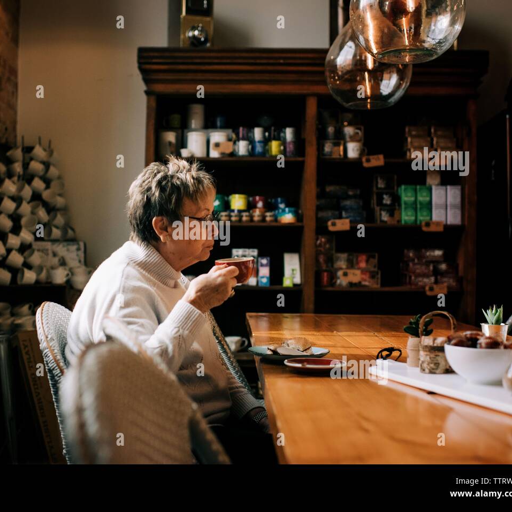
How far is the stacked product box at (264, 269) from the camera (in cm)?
367.2
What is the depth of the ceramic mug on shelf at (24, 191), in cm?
354.9
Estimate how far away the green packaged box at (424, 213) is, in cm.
359.6
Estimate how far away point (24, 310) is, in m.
3.36
